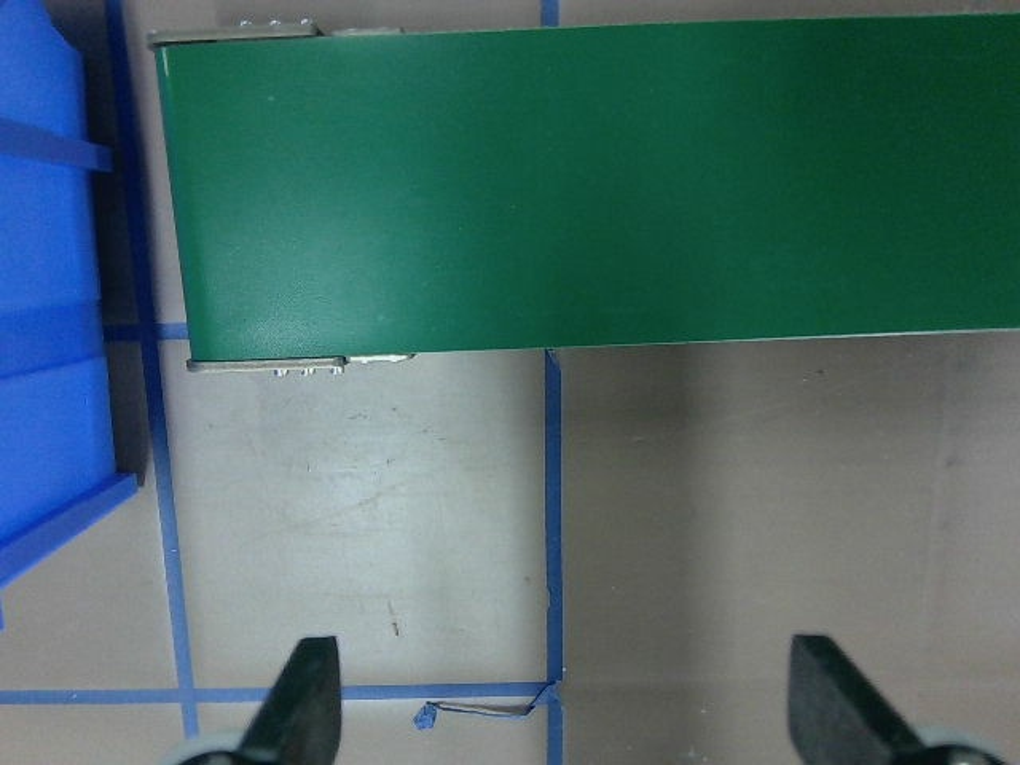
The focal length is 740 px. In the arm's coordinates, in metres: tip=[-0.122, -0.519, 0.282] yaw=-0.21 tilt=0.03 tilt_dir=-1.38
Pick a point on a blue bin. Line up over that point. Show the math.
Blue bin: pixel (61, 482)
Spot straight below the gripper: (533, 414)
Offset right in the image: about -0.252 m
Offset up in the image: about -0.019 m
Image right, in the arm's axes = (cos(yaw), sin(yaw)) = (cos(-0.21), sin(-0.21)) = (0.978, -0.208)
Image up, in the arm's axes = (-sin(yaw), cos(yaw)) = (0.208, 0.978)
Move = offset right * image right + offset up * image up = -0.252 * (0.978, -0.208) + (-0.019) * (0.208, 0.978) = (-0.250, 0.034) m
Target = tip + move = (-0.122, -0.519) + (-0.250, 0.034) = (-0.372, -0.485) m
Distance to move = sqrt((-0.250)^2 + 0.034^2) = 0.252 m
Lined up to begin with (within 0.02 m)? 0.252 >= 0.02, so no
